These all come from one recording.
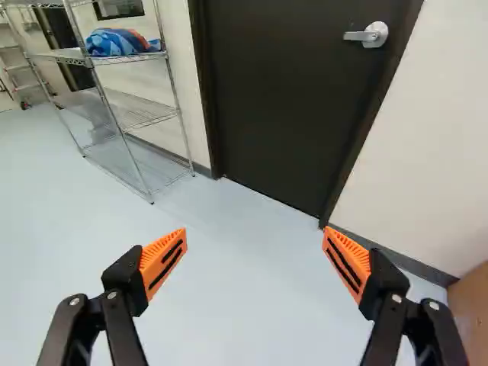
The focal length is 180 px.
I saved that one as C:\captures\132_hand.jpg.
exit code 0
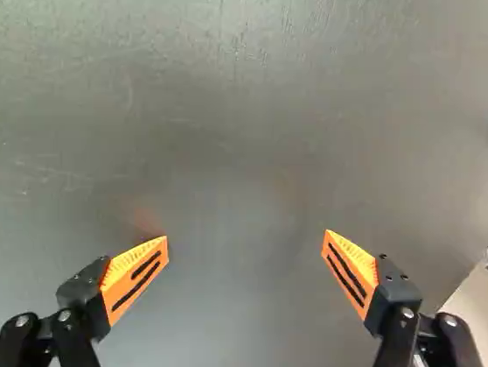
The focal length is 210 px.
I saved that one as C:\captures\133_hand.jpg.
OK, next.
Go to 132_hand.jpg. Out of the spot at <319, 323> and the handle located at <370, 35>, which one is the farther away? The spot at <319, 323>.
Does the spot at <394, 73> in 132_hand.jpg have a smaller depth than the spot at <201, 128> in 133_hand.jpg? No.
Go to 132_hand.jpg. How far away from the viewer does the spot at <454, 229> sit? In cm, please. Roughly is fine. 73 cm.
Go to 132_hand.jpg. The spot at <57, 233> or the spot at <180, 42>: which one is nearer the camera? The spot at <180, 42>.
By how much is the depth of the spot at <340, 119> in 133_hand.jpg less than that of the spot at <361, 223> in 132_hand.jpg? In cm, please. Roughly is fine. 80 cm.
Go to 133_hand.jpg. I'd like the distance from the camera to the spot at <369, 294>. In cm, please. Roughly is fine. 12 cm.
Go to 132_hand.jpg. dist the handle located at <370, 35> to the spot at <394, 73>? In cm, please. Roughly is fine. 15 cm.
